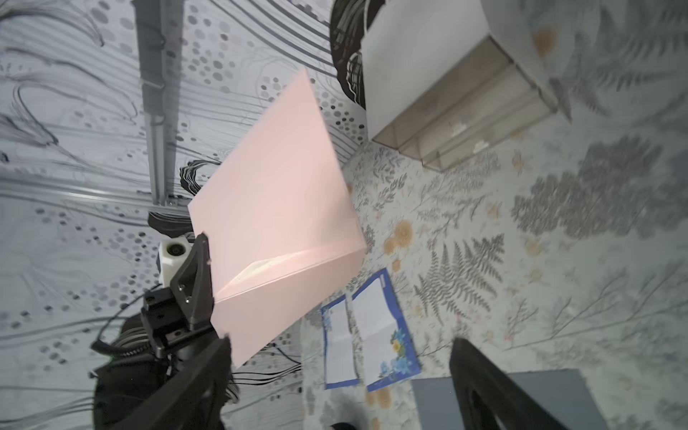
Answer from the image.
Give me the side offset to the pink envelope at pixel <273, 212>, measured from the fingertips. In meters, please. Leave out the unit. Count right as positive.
-0.052

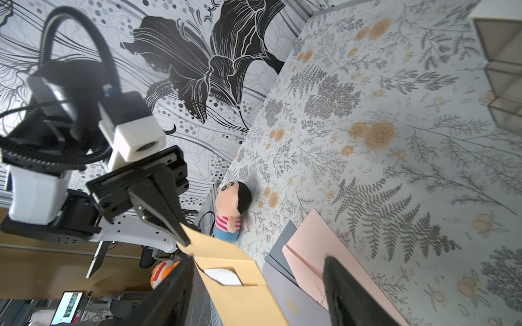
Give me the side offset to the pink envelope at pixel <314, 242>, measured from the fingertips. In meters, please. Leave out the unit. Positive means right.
0.099

